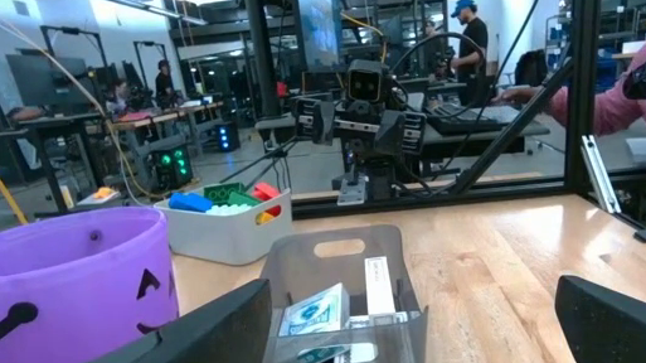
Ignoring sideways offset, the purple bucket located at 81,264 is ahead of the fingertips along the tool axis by 0.17 metres.
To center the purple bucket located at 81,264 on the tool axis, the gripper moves 0.23 metres left and 0.08 metres down.
